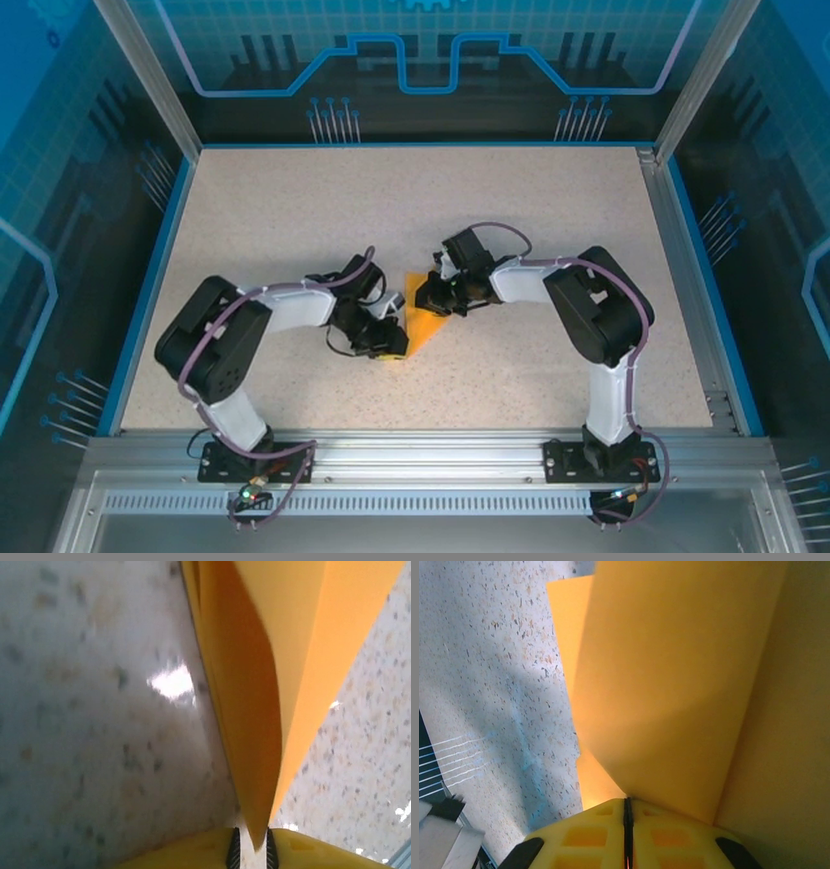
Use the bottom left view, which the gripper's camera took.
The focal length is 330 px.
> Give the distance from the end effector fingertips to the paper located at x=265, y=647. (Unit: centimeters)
5.5
